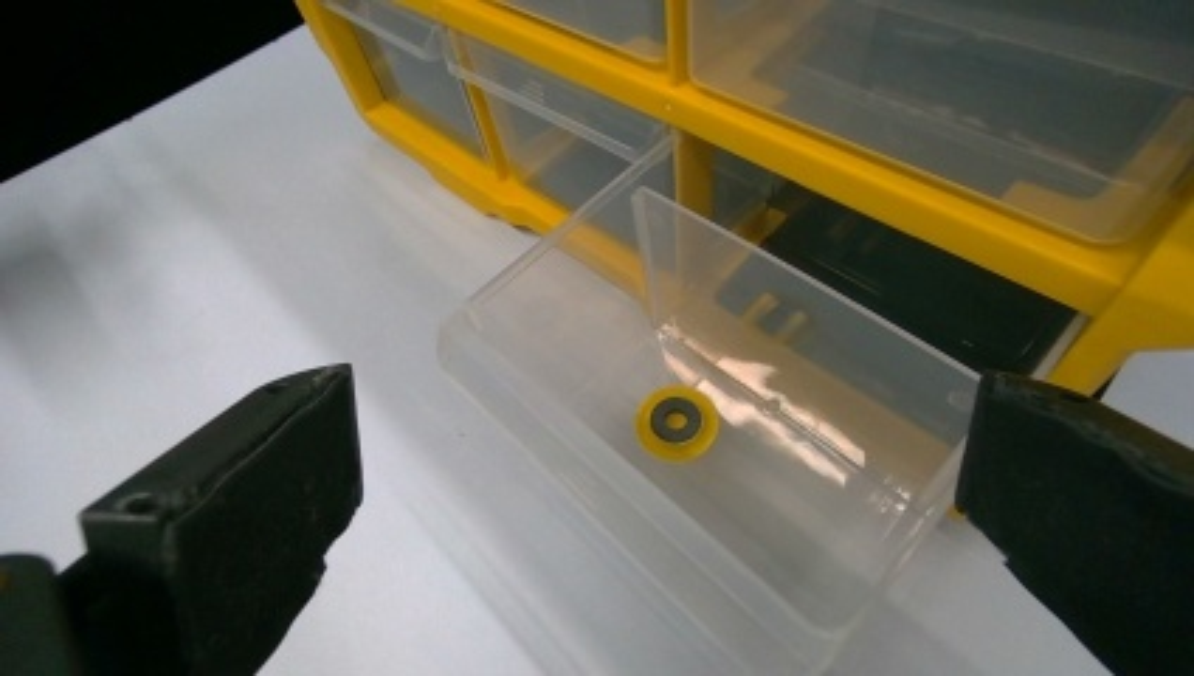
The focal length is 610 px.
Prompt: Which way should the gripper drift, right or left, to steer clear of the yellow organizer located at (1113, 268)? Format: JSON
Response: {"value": "left"}

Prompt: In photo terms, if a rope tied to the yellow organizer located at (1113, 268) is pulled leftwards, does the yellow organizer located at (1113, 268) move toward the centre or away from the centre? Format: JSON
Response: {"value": "toward the centre"}

